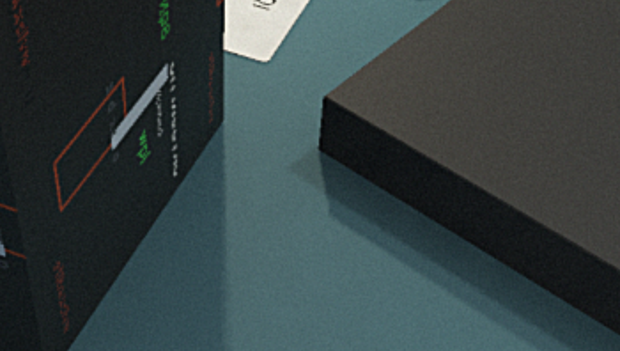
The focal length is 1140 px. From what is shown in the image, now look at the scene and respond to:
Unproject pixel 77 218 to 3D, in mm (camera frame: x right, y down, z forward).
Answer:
(-88, 16, 429)

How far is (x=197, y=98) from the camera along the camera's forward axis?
0.516 meters

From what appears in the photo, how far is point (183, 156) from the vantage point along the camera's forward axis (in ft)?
1.713

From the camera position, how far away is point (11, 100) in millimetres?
354

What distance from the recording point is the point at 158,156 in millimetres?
492

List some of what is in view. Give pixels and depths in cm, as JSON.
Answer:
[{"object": "card", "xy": [263, 4], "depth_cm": 63.1}]

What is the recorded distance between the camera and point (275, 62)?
598 mm

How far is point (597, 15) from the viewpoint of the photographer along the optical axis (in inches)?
23.07

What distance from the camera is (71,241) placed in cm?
43.1

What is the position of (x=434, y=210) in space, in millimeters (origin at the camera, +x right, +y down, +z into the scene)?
(57, 16, 519)

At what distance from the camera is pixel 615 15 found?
0.587m
